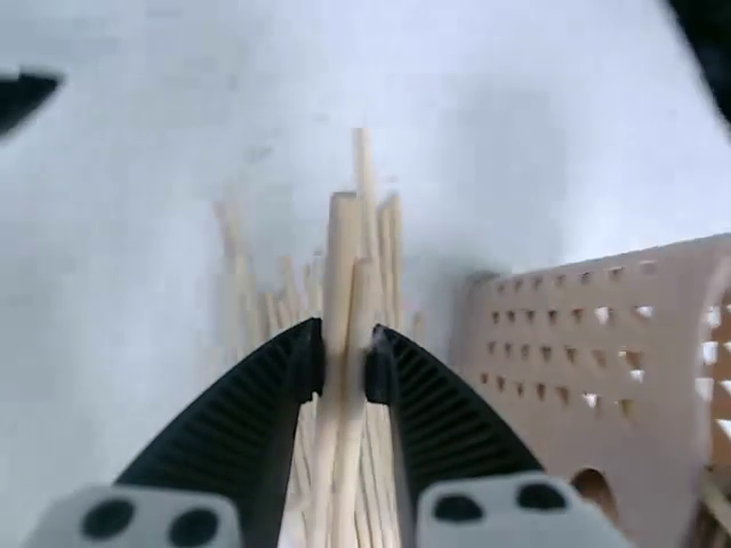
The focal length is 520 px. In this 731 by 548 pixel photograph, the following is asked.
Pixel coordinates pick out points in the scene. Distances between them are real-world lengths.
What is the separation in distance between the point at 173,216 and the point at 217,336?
0.063m

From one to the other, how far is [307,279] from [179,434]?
0.182 metres

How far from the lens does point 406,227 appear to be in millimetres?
293

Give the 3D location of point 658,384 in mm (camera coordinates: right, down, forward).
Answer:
(87, 35, 153)

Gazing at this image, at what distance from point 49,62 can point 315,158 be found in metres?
0.133

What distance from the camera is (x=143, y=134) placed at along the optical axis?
25.5 centimetres

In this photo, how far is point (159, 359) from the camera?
249 mm

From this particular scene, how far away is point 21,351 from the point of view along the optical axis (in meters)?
0.233

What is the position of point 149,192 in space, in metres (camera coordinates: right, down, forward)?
(-0.103, -0.035, 0.254)

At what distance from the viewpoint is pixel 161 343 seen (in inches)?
9.83

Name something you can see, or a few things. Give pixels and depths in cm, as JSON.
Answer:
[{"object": "cream basket", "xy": [594, 331], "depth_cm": 18.6}]

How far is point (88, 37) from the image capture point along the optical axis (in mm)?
252

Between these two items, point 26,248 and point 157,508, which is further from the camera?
point 26,248

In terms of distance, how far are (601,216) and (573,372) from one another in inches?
7.04

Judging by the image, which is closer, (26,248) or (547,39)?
(26,248)

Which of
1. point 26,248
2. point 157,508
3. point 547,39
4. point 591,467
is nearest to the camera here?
point 157,508

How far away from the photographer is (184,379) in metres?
0.251

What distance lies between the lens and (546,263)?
319 mm
